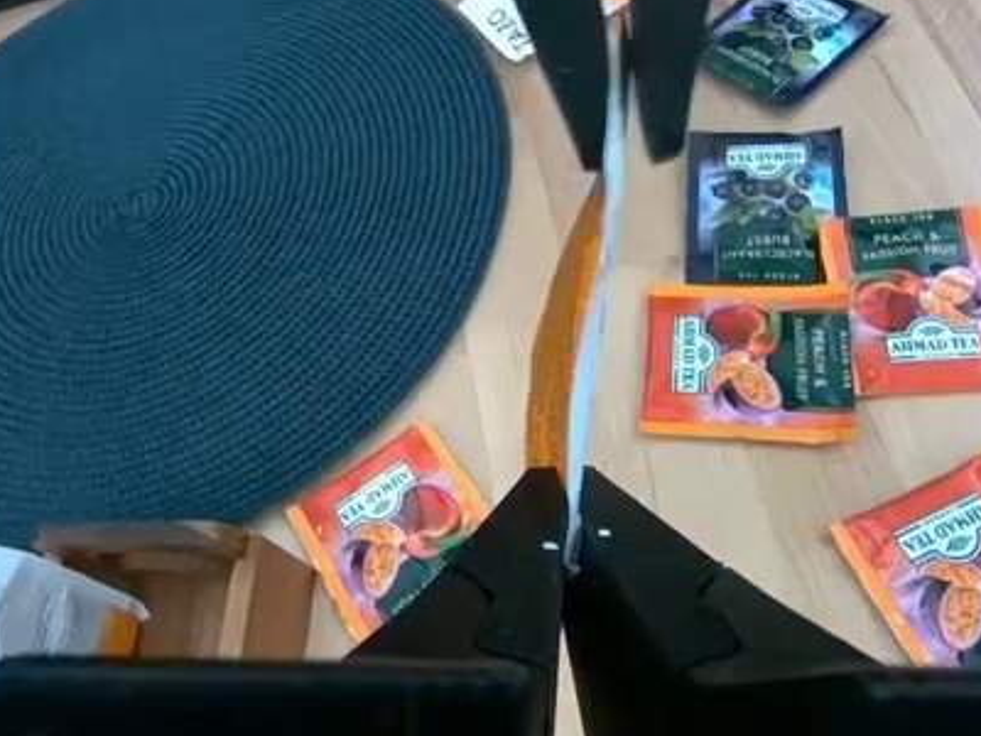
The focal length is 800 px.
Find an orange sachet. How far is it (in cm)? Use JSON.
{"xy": [749, 342], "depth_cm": 30.3}
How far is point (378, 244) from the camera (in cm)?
36.3
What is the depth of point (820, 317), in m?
0.304
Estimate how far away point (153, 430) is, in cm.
33.8
